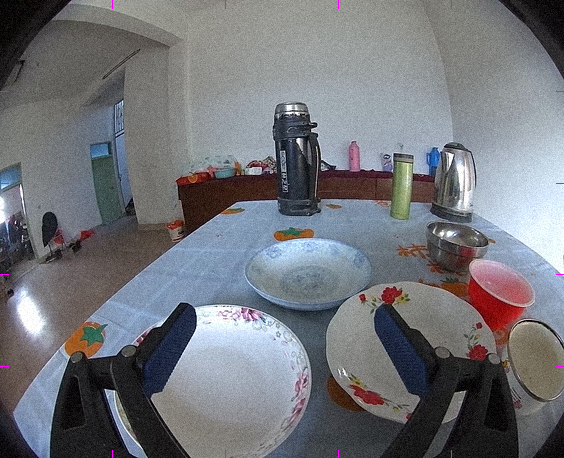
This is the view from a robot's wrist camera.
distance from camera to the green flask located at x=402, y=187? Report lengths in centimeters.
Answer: I'd estimate 52.6 cm.
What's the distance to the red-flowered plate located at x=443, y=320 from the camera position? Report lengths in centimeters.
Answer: It's about 18.3 cm away.
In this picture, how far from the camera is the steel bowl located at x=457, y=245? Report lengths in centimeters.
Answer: 25.1 cm, roughly.
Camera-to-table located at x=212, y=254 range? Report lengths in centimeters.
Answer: Maybe 41.9 cm.
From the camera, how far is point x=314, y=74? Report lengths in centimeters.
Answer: About 207.3 cm.
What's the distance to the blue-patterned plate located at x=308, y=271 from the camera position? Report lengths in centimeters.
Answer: 32.5 cm.
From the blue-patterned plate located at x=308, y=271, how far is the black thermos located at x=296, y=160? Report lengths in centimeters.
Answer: Around 36.3 cm.
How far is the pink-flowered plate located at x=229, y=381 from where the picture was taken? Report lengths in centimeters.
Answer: Depth: 16.2 cm.
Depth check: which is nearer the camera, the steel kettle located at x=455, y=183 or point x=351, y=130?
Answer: The nearer one is the steel kettle located at x=455, y=183.
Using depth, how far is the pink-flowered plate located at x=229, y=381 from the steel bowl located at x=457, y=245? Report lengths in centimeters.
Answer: I get 34.5 cm.
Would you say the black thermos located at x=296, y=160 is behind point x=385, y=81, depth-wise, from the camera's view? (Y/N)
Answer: N
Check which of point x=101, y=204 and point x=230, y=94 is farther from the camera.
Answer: point x=101, y=204
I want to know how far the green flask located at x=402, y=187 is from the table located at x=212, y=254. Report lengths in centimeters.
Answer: 51.7 cm or so.
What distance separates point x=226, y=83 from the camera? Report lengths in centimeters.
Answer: Depth: 230.8 cm.
